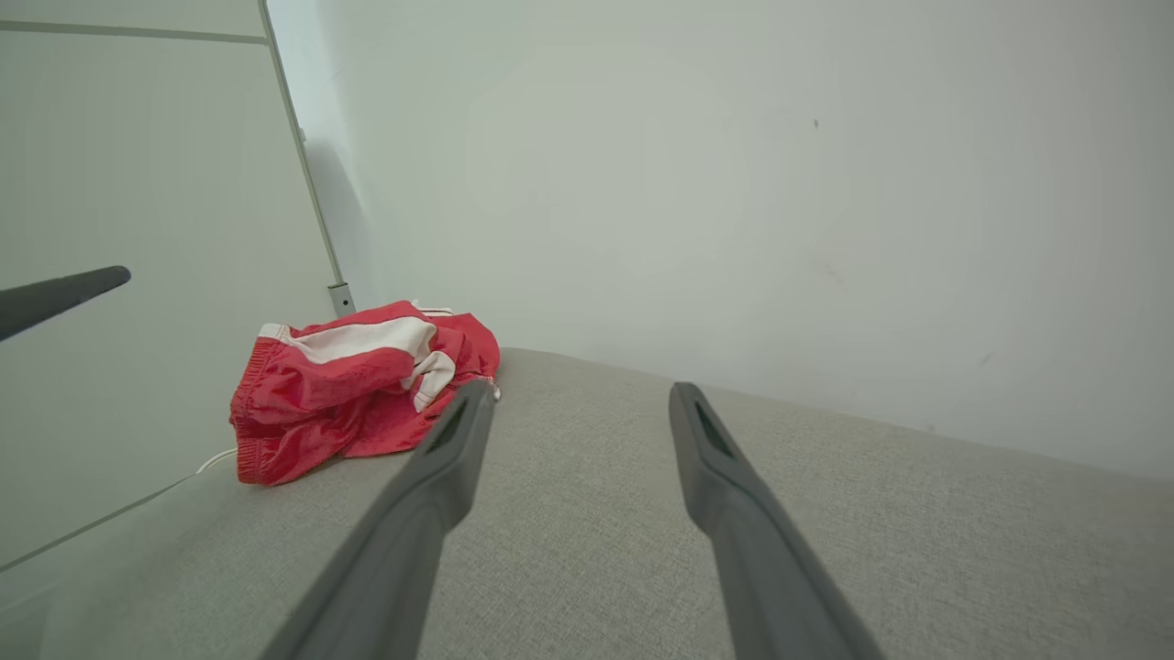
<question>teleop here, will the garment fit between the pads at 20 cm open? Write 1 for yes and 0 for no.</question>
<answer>1</answer>
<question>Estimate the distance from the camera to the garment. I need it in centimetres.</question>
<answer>Approximately 35.1 cm</answer>
